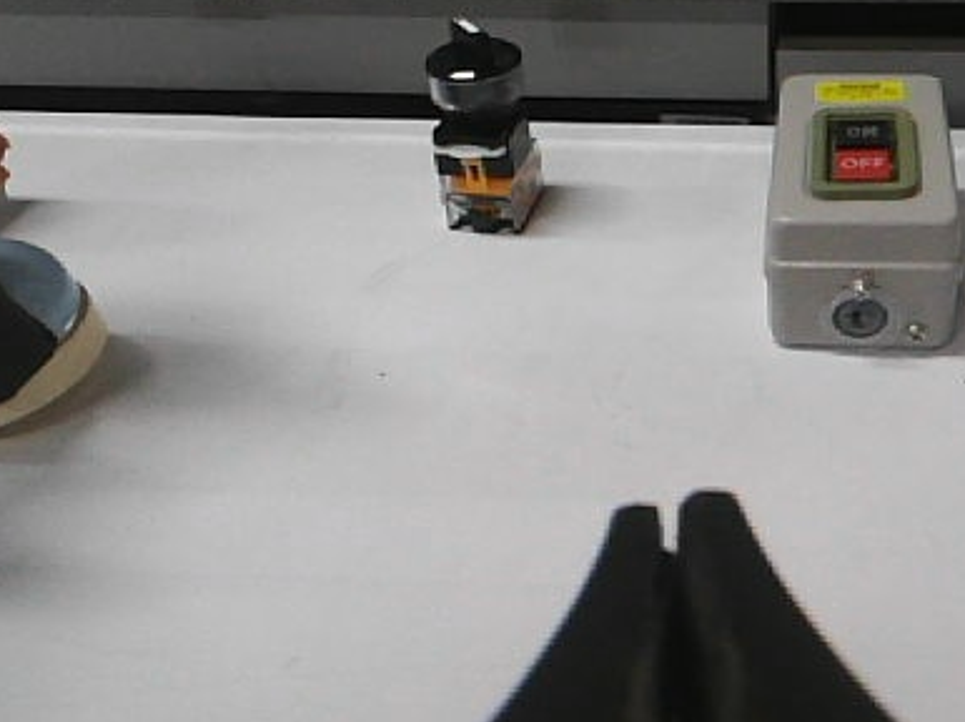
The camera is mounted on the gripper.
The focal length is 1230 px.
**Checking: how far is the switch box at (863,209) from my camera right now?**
~36.5 cm

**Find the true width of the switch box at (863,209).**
~5.6 cm

